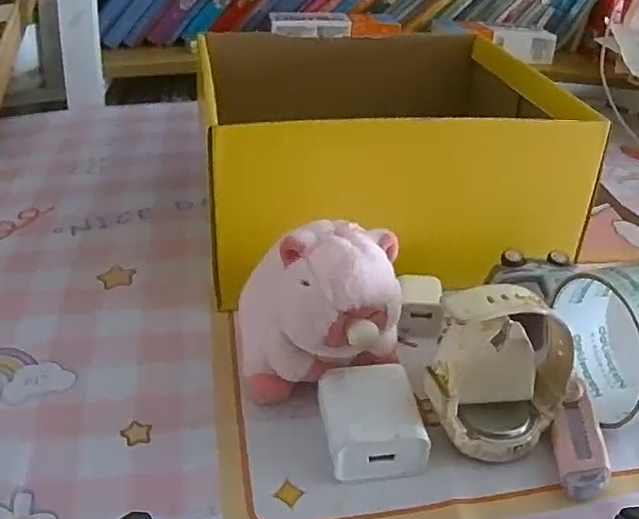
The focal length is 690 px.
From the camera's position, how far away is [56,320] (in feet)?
1.305

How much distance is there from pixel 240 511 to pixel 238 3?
0.629 meters

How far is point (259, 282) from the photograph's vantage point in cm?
32.6

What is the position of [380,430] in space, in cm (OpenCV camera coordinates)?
(2.7, 7.6, 29.6)

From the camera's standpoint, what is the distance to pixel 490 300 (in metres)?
0.283

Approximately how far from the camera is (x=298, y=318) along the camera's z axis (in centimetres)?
29.7

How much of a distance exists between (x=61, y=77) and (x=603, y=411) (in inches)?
27.14

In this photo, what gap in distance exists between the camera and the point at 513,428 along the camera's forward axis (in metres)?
0.307

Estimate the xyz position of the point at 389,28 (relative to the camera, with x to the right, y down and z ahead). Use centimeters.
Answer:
(7.4, -26.3, 74.4)

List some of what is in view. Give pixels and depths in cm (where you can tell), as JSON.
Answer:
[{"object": "small white charger", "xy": [419, 311]}, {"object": "pink plush", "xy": [323, 307], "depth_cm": 28.9}, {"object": "yellow box", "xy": [401, 178], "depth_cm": 38.0}]

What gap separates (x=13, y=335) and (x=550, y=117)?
1.237 ft

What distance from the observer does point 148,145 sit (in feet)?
2.036

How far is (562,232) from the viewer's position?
0.424m

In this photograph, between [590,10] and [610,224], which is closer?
[610,224]

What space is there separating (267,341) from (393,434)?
2.88 inches

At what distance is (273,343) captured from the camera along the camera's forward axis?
319mm

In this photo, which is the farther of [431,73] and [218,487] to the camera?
[431,73]
